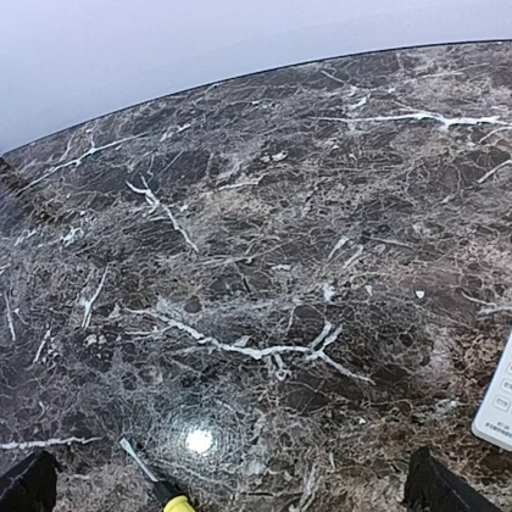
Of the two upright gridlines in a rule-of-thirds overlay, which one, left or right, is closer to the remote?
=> right
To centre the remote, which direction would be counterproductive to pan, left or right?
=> left
